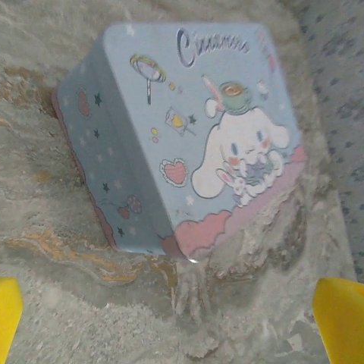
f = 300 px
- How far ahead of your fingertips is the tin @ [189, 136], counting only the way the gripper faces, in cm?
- approx. 9.3 cm
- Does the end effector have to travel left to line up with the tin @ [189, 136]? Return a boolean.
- false
